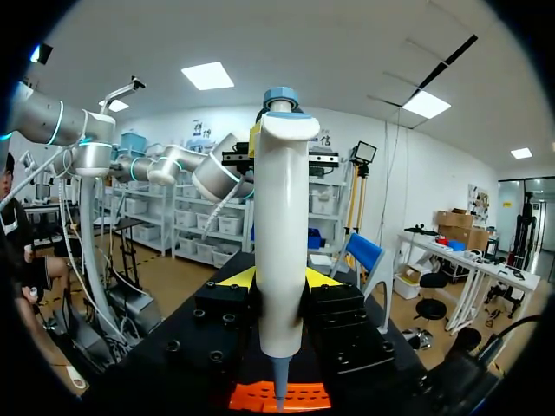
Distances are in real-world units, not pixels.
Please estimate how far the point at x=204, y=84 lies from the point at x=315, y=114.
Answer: about 1.79 meters
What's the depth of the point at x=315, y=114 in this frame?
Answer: about 2.68 meters
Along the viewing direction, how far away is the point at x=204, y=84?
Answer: about 2.06 meters
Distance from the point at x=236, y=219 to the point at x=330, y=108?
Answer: about 2.25 meters
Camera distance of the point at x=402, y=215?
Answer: about 2.60 meters
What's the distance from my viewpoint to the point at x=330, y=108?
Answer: about 2.62 meters
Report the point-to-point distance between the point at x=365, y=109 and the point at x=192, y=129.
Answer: about 2.97 meters
